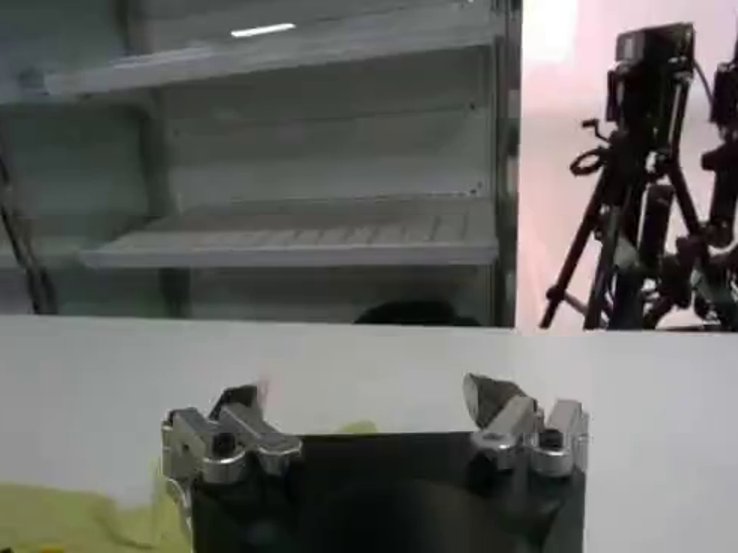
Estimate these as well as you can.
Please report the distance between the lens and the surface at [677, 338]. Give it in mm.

That's 419 mm.

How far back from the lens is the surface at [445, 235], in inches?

Around 38.2 in.

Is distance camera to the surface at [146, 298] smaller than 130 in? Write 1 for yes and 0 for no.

1

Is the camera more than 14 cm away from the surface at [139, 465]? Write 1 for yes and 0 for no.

1

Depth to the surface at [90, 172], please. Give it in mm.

It's about 1149 mm away.

